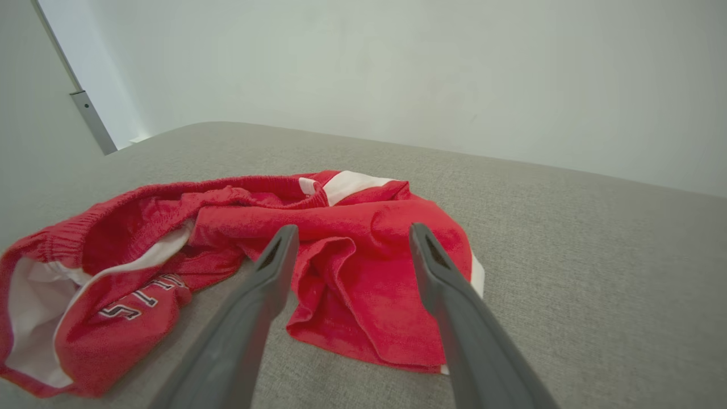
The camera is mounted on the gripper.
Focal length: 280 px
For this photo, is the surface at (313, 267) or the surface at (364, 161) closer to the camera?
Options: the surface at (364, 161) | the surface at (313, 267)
the surface at (313, 267)
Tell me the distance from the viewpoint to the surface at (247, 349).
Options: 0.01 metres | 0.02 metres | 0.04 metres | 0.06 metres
0.06 metres
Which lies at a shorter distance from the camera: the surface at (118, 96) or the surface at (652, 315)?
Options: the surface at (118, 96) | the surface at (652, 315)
the surface at (652, 315)
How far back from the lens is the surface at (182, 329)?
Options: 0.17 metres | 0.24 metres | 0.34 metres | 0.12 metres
0.17 metres
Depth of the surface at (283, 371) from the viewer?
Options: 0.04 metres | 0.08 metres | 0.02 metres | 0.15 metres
0.15 metres
